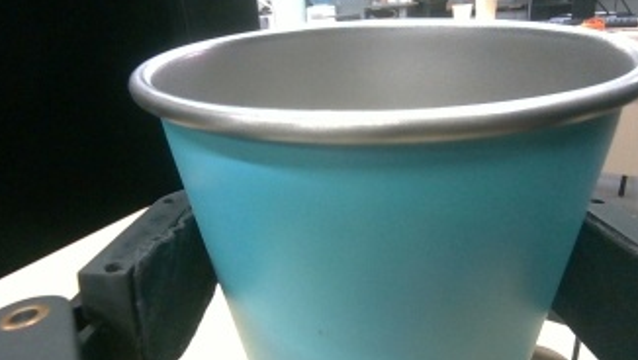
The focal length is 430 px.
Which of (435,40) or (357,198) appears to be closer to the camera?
(357,198)

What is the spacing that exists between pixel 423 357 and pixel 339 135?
38mm

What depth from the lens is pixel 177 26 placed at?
4.479ft

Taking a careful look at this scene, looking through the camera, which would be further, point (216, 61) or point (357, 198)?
point (216, 61)

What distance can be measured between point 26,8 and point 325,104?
125.4 cm

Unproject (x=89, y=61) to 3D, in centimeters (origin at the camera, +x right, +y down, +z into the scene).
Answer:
(-64.4, -33.3, 121.8)

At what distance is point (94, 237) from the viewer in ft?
1.847

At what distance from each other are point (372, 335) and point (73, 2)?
138.1 cm

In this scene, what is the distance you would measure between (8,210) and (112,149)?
311mm

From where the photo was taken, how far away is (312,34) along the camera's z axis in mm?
129

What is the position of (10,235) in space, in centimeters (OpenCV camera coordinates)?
(-78.6, 14.2, 111.5)

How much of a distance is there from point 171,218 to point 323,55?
0.075m

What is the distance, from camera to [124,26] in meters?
1.287

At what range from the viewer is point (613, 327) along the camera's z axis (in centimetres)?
7.2

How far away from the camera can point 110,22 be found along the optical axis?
49.40 inches

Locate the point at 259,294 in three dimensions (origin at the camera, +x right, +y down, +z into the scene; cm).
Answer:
(-0.9, 1.8, 6.7)

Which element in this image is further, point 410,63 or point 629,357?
point 410,63

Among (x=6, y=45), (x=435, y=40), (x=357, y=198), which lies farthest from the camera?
(x=6, y=45)

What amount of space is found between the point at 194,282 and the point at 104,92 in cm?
135.2

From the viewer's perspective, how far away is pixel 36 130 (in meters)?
1.125

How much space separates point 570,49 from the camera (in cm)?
8.4

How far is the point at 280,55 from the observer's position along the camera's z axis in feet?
0.406

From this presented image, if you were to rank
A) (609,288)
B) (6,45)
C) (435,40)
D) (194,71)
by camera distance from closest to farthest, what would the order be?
(609,288)
(194,71)
(435,40)
(6,45)
